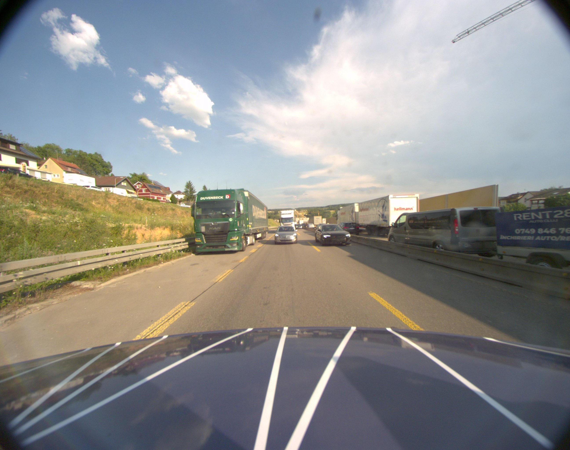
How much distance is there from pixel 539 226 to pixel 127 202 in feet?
168

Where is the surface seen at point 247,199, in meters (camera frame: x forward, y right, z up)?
(13.42, -2.58, 1.87)

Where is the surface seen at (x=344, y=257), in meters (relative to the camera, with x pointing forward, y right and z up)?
(9.38, 2.71, -1.41)

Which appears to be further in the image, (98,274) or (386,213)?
(386,213)

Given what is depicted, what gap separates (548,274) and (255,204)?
14.9 metres

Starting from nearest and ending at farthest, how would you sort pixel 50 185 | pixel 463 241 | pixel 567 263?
1. pixel 567 263
2. pixel 463 241
3. pixel 50 185

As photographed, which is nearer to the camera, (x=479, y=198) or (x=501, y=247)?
(x=501, y=247)

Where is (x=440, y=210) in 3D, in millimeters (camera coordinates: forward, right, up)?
(22673, 17489, 1917)

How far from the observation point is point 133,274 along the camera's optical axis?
702 cm

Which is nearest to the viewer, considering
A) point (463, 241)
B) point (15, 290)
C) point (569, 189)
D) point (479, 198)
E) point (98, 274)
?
point (15, 290)

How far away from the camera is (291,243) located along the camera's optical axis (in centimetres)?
1491

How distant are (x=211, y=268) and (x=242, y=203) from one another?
17.1 feet

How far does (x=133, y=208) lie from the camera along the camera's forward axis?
3794cm

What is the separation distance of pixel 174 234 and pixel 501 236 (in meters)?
21.9

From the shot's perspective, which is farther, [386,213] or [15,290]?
[386,213]

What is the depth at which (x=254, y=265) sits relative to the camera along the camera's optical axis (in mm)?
8399

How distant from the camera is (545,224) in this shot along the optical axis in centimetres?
474

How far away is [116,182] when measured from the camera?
213 feet

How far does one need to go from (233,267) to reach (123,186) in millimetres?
83314

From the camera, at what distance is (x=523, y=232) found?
16.9ft

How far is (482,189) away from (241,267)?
22.1 meters

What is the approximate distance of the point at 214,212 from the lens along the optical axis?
41.9 feet

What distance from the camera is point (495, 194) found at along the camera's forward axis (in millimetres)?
16661
